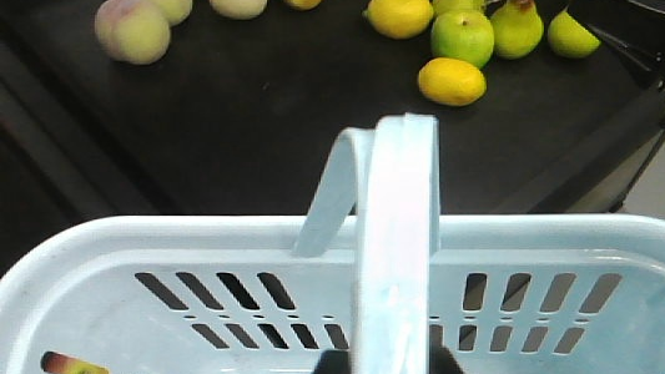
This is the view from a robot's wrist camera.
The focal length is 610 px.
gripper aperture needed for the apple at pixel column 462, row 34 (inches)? 3.0
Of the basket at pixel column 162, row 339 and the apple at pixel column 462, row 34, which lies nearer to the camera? basket
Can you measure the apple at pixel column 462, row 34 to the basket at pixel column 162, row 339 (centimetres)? 57.5
